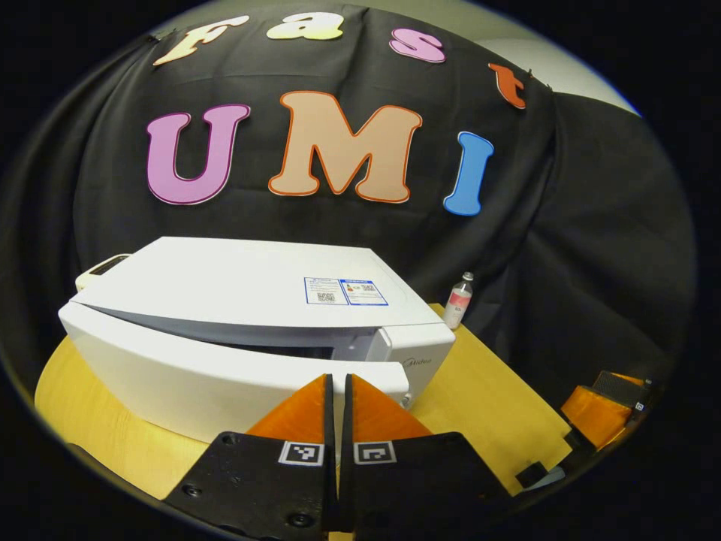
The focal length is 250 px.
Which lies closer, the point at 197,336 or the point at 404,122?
the point at 197,336

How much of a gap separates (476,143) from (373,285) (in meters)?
0.593

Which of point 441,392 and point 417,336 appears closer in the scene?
point 417,336

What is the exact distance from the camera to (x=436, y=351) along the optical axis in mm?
203

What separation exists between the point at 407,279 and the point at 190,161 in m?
0.686

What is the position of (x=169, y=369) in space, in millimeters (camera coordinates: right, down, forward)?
(-119, 71, 103)

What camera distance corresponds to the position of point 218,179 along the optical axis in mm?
451

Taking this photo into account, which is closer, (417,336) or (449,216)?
(417,336)

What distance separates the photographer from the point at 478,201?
2.019 ft

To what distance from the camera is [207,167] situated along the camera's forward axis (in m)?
0.431

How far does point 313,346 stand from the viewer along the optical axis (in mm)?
201

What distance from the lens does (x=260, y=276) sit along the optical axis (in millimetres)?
251

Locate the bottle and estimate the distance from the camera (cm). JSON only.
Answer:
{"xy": [459, 299], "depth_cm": 56.2}

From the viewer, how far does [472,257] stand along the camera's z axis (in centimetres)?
68.4

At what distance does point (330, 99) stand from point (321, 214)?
0.324m

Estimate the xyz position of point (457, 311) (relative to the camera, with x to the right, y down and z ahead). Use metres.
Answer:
(0.250, 0.116, 0.570)

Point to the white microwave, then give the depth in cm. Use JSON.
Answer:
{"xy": [235, 300], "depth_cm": 19.8}

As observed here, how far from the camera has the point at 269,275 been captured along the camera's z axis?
0.259 meters

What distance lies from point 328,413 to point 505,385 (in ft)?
1.739
